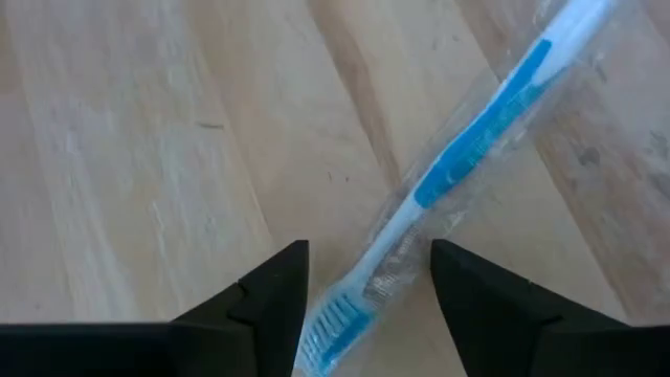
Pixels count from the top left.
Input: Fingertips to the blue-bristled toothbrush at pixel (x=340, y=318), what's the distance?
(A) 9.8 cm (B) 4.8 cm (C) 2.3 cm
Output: C
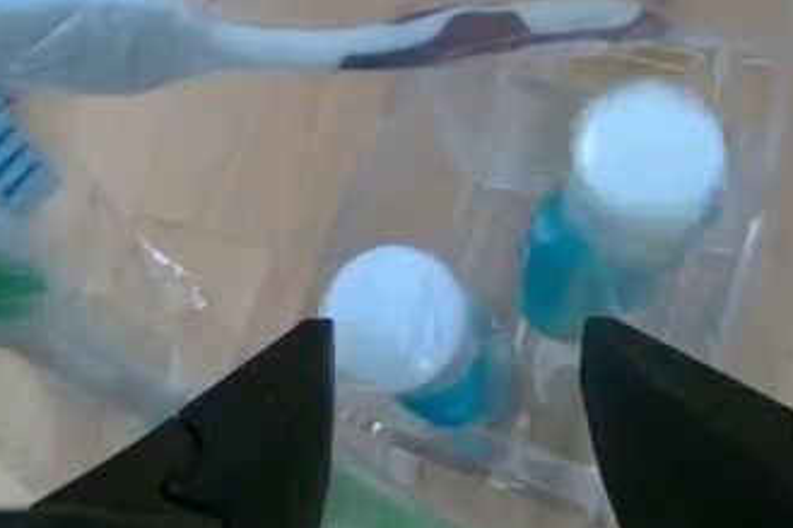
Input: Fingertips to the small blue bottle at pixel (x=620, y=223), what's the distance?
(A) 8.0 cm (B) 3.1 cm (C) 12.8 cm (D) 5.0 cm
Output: B
